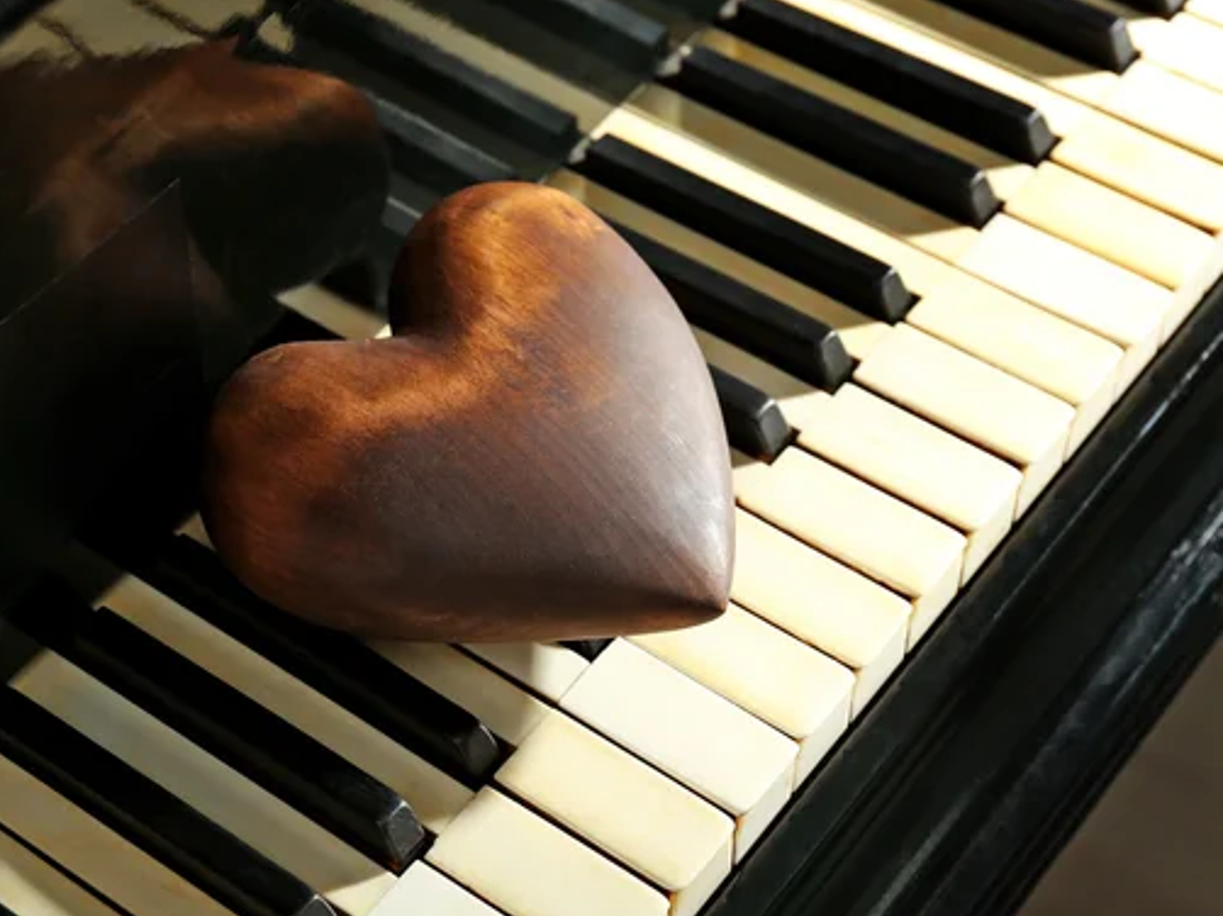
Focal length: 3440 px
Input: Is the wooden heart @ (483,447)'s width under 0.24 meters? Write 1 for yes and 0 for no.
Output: 1
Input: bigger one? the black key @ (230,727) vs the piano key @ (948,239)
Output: It's the piano key.
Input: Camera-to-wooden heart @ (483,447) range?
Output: About 0.694 meters from the camera.
